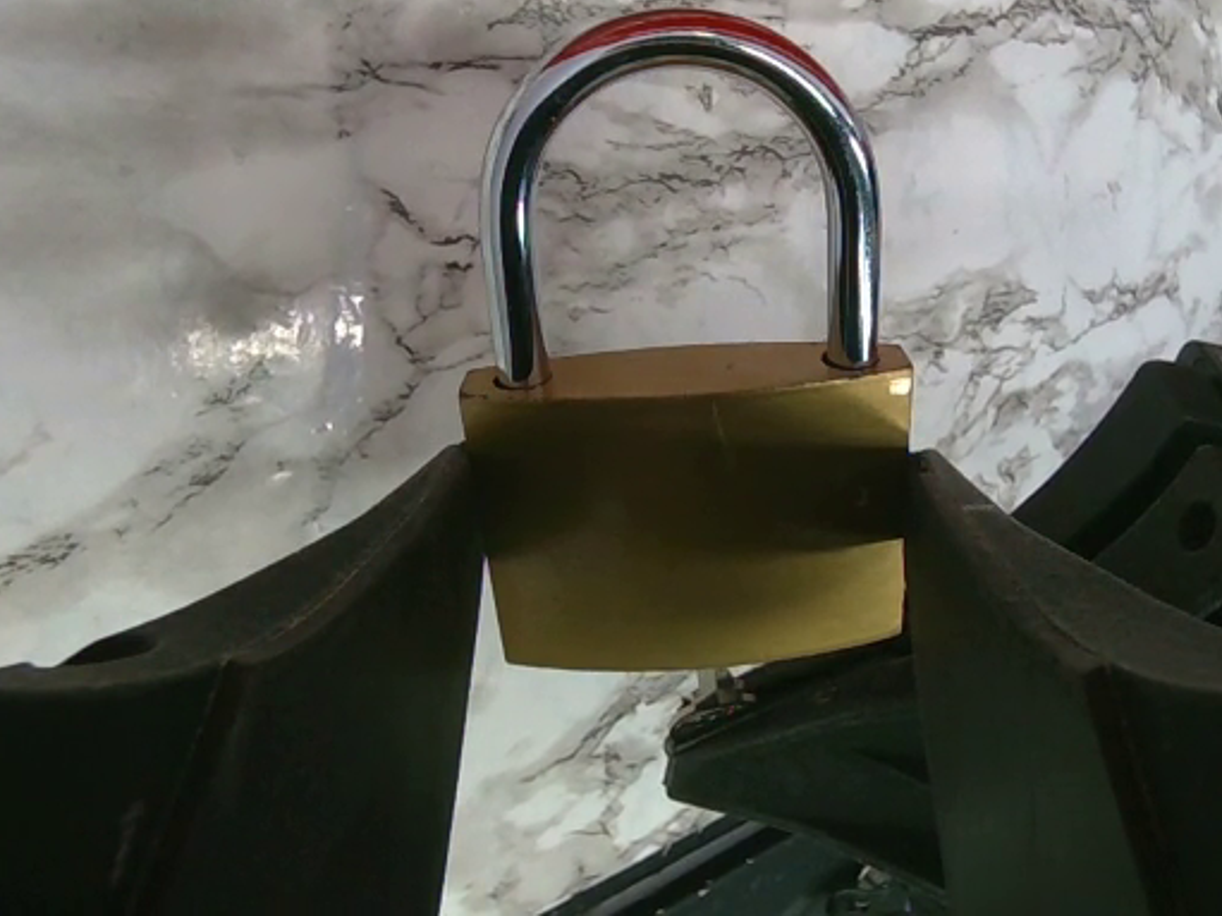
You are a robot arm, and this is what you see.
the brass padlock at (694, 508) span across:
2.1 in
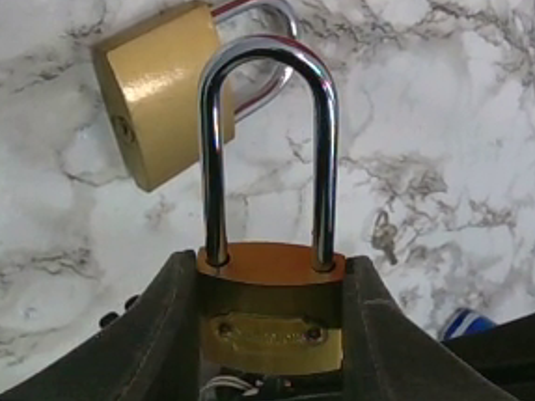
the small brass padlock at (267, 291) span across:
0.9 in
